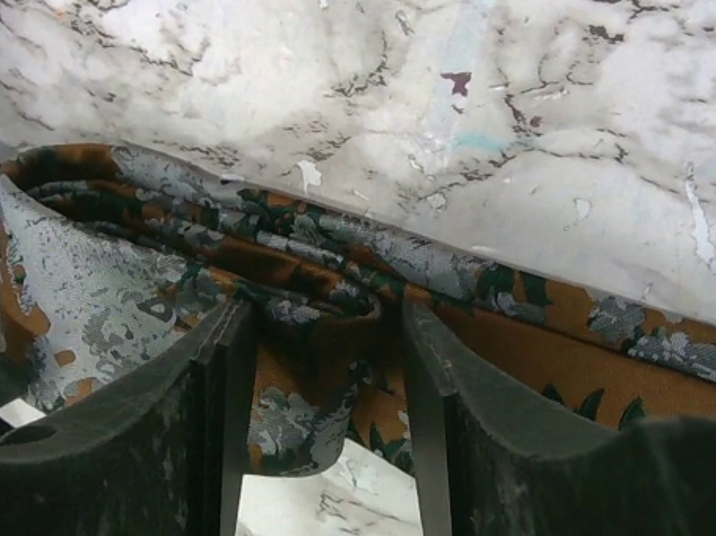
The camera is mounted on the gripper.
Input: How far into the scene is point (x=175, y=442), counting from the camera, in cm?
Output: It's 8.4 centimetres away.
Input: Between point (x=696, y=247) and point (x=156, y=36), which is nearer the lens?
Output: Going with point (x=696, y=247).
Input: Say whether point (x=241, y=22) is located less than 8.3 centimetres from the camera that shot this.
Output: no
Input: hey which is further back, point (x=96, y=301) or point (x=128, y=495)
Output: It would be point (x=96, y=301).
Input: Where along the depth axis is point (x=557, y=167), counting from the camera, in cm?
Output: 13.2 centimetres, roughly.
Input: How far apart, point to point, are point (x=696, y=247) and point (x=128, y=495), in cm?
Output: Around 11.4 centimetres.
